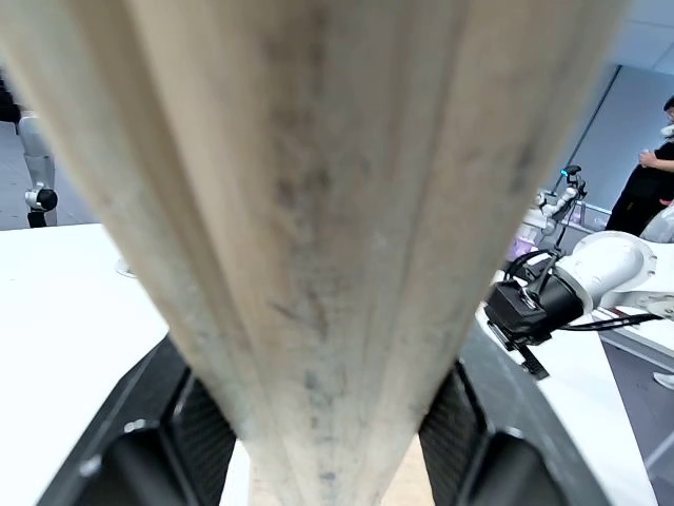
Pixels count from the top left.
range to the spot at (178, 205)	39 millimetres.
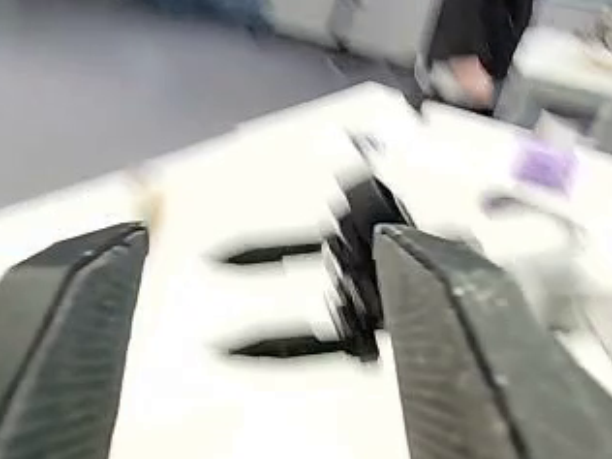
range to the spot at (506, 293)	71 millimetres.
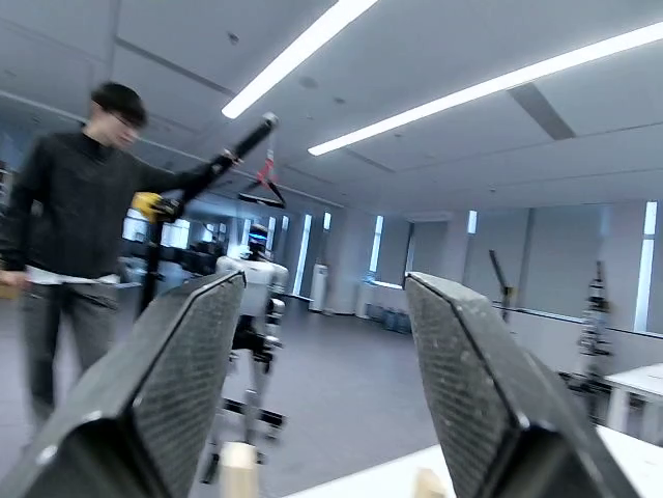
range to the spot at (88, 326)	1286 millimetres.
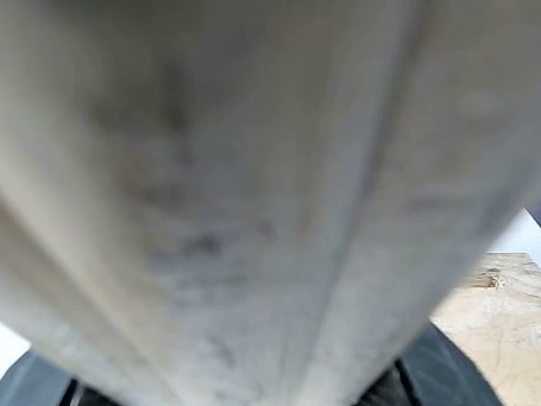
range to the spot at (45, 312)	45 millimetres.
